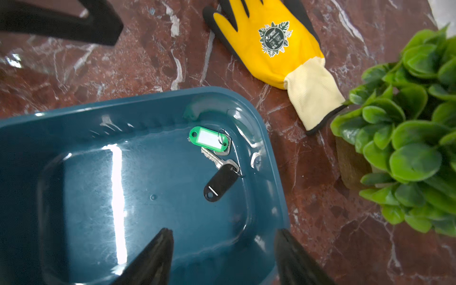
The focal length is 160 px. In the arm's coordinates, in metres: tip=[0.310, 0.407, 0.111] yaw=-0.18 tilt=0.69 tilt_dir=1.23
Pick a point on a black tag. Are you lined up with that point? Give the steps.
Black tag: pixel (220, 182)
Going straight down, the gripper lands at: (213, 208)
Offset right in the image ≈ 0.008 m
Offset up in the image ≈ 0.027 m
Image right, in the arm's axes = (cos(yaw), sin(yaw)) = (cos(-0.18), sin(-0.18)) = (0.984, -0.179)
Image up, in the arm's axes = (-sin(yaw), cos(yaw)) = (0.179, 0.984)
Move = offset right · image right + offset up · image up = 0.008 · (0.984, -0.179) + 0.027 · (0.179, 0.984) = (0.013, 0.025) m
New position = tip + move = (0.310, 0.407) + (0.013, 0.025) = (0.323, 0.432) m
Distance to move = √(0.013² + 0.025²) = 0.028 m
Lined up (within 0.02 m)? 0.028 ≥ 0.02, so no
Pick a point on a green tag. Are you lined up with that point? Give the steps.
Green tag: pixel (209, 139)
Going straight down, the gripper lands at: (213, 208)
Offset right in the image ≈ -0.007 m
Offset up in the image ≈ 0.075 m
Image right, in the arm's axes = (cos(yaw), sin(yaw)) = (cos(-0.18), sin(-0.18)) = (0.984, -0.179)
Image up, in the arm's axes = (-sin(yaw), cos(yaw)) = (0.179, 0.984)
Move = offset right · image right + offset up · image up = -0.007 · (0.984, -0.179) + 0.075 · (0.179, 0.984) = (0.007, 0.075) m
New position = tip + move = (0.310, 0.407) + (0.007, 0.075) = (0.317, 0.482) m
Distance to move = √(0.007² + 0.075²) = 0.075 m
Lined up (within 0.02 m)? 0.075 ≥ 0.02, so no
